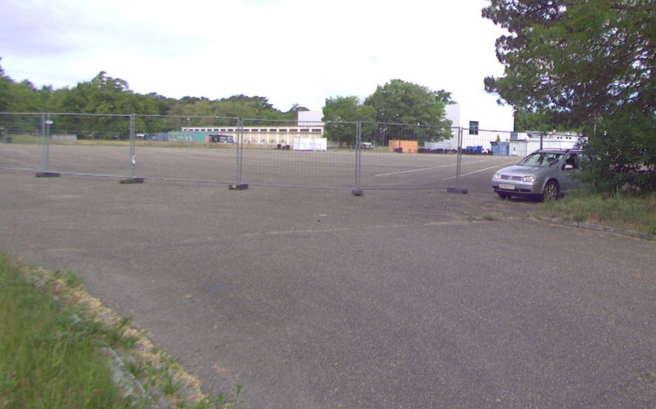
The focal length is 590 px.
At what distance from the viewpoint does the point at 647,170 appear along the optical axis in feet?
42.2

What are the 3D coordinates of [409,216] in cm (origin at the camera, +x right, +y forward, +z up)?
(171, 1215, -23)

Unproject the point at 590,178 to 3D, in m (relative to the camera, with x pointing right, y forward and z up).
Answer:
(6.23, 13.31, 0.57)

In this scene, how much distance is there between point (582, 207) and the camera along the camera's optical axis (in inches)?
469

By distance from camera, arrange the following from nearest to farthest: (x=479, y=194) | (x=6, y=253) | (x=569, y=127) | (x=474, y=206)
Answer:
(x=6, y=253)
(x=474, y=206)
(x=479, y=194)
(x=569, y=127)

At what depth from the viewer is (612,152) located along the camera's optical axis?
13.4 m

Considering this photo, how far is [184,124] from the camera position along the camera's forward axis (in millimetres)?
17781

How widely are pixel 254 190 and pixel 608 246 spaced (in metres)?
10.1

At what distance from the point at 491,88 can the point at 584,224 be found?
10.0m

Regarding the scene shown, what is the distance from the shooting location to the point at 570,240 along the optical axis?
30.0 ft

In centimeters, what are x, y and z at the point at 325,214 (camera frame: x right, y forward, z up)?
(-2, 1204, -18)

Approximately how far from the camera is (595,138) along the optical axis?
14532 mm

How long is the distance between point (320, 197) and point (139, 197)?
13.8 ft

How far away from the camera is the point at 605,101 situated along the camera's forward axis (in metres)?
19.3

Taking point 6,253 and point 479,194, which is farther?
point 479,194

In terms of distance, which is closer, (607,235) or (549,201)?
(607,235)

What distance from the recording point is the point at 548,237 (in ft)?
30.7

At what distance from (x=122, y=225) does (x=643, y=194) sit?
1105cm

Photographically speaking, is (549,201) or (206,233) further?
(549,201)

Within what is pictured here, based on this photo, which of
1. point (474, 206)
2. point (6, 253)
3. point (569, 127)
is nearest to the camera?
point (6, 253)

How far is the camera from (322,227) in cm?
1022

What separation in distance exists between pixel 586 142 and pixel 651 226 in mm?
3875

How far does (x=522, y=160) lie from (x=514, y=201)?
2.14m
